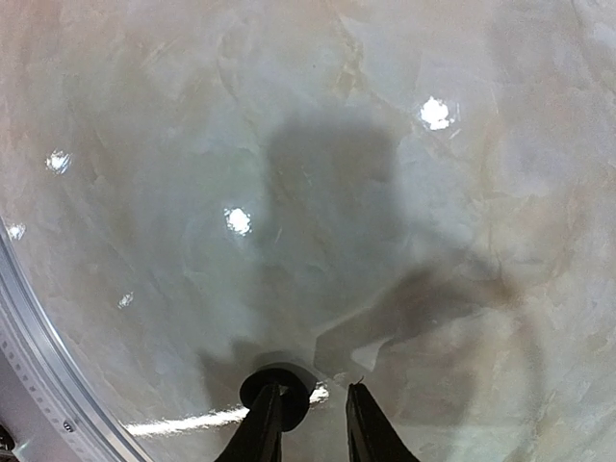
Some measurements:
1. Where along the depth axis is point [158, 435], counting from the camera (cm)? Just the number.
14.9
2. Depth estimate for point [243, 36], please. I need it in cm. Just the number.
8.9
3. How far is it from point [243, 36] over to point [158, 435] (cm)? Just the number.
20.0
4. Checking: how far is point [371, 180] from my camera right now (cm)? Just the number.
9.2
